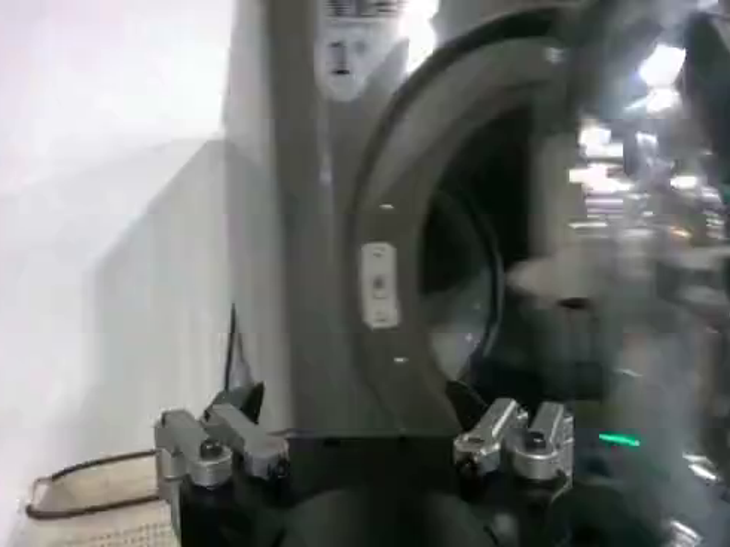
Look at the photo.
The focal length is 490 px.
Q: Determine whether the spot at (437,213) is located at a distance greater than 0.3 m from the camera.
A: yes
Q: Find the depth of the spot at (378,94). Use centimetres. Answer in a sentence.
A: From the lens, the spot at (378,94) is about 49.5 cm away.
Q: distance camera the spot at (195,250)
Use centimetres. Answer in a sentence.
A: The distance between the lens and the spot at (195,250) is 124.1 cm.
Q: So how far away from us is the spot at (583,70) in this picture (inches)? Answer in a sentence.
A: Measured from the camera, the spot at (583,70) is 22.1 in away.
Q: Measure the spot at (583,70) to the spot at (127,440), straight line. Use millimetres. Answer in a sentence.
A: Between the spot at (583,70) and the spot at (127,440), the distance is 1172 mm.
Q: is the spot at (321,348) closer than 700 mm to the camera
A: yes
